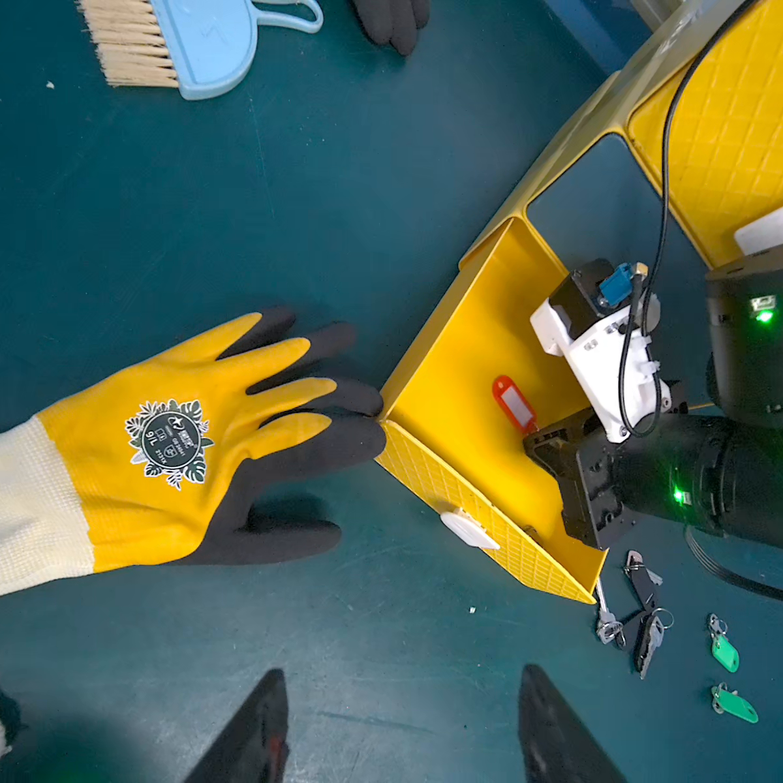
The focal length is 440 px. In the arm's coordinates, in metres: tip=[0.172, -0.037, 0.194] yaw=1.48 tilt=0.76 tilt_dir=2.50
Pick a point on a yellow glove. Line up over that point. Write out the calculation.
Yellow glove: pixel (140, 468)
Where the gripper would land: (269, 561)
Error right in the image: about -0.064 m
Error up in the image: about 0.045 m
Image right, in the arm's axes = (cos(yaw), sin(yaw)) = (cos(1.48), sin(1.48)) = (0.091, 0.996)
Image up, in the arm's axes = (-sin(yaw), cos(yaw)) = (-0.996, 0.091)
Move = error right * image right + error up * image up = -0.064 * (0.091, 0.996) + 0.045 * (-0.996, 0.091) = (-0.051, -0.060) m
Goal = tip + move = (0.172, -0.037) + (-0.051, -0.060) = (0.121, -0.097) m
Distance to move = sqrt((-0.051)^2 + (-0.060)^2) = 0.079 m
Lined up already (within 0.02 m)? 0.079 >= 0.02, so no
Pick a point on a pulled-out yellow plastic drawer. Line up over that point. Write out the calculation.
Pulled-out yellow plastic drawer: pixel (449, 422)
Where the gripper would land: (269, 561)
Error right in the image: about 0.126 m
Error up in the image: about 0.081 m
Image right, in the arm's axes = (cos(yaw), sin(yaw)) = (cos(1.48), sin(1.48)) = (0.091, 0.996)
Image up, in the arm's axes = (-sin(yaw), cos(yaw)) = (-0.996, 0.091)
Move = error right * image right + error up * image up = 0.126 * (0.091, 0.996) + 0.081 * (-0.996, 0.091) = (-0.069, 0.133) m
Goal = tip + move = (0.172, -0.037) + (-0.069, 0.133) = (0.103, 0.096) m
Distance to move = sqrt((-0.069)^2 + 0.133^2) = 0.150 m
Lined up already (within 0.02 m)? 0.150 >= 0.02, so no
